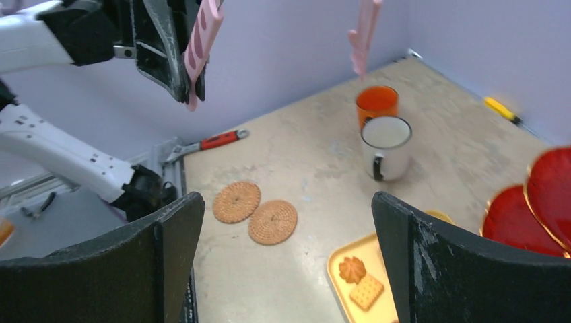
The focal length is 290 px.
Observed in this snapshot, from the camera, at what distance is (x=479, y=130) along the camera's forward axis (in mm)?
603

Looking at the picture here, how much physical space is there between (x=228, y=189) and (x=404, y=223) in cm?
58.2

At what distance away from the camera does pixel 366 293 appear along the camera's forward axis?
437 mm

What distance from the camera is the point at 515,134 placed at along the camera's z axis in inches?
22.61

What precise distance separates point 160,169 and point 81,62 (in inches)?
18.55

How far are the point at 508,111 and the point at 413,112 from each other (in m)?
0.192

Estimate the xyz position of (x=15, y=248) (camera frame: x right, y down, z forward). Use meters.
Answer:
(-0.657, 0.197, 0.691)

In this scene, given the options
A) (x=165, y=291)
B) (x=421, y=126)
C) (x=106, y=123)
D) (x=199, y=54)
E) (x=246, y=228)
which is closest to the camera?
(x=165, y=291)

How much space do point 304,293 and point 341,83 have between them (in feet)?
2.054

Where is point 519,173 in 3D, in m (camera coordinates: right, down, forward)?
(0.409, 0.012, 0.518)

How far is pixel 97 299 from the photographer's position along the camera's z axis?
6.7 centimetres

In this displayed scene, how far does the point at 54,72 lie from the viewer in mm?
635

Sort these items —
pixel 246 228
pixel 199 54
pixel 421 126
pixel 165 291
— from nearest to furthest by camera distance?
pixel 165 291
pixel 199 54
pixel 246 228
pixel 421 126

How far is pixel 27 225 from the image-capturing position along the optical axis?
737mm

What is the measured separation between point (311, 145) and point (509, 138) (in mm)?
403

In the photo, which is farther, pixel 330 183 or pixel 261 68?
pixel 261 68

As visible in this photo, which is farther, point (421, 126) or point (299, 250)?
point (421, 126)

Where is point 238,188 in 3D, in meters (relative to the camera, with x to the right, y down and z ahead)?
(-0.116, 0.050, 0.649)

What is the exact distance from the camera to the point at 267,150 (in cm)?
72.0

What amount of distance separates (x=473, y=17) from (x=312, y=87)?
0.419 meters

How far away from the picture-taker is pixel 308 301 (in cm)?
46.0

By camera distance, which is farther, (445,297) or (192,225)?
(192,225)

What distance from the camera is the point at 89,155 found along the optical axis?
1.551ft
